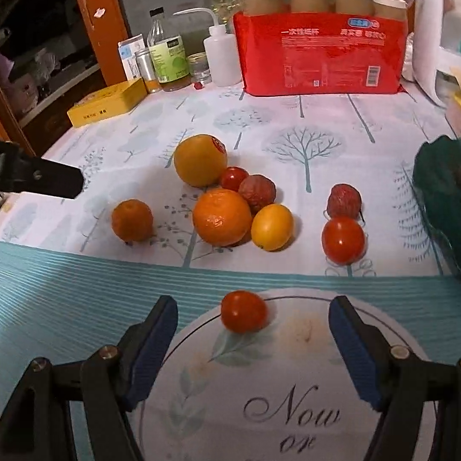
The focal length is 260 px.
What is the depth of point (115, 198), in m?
0.28
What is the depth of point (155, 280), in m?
0.20
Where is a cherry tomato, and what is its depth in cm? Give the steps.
Pixel: (244, 312)
Edges: (220, 312), (269, 312)
Apparent span = 269 - 220 = 49 px
True span ≈ 3.1 cm
Distance from the camera = focal length · true span / apparent span = 260 · 3.1 / 49 = 16.4 cm
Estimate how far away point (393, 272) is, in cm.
17.6
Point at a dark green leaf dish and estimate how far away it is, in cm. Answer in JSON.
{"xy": [444, 175], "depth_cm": 21.9}
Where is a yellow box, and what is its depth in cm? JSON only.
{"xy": [107, 102], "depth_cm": 44.1}
